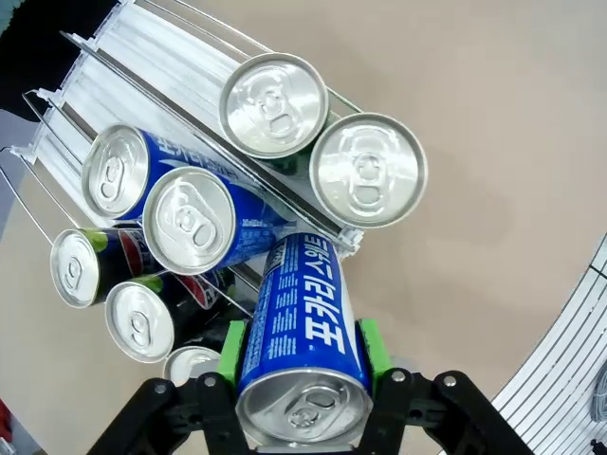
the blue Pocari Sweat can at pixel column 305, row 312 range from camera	5.1 inches.
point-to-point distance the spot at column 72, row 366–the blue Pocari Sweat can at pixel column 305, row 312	15.4 inches.
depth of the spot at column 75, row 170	12.3 inches.
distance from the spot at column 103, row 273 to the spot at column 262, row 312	4.6 inches.
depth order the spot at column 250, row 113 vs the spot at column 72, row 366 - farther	The spot at column 72, row 366.
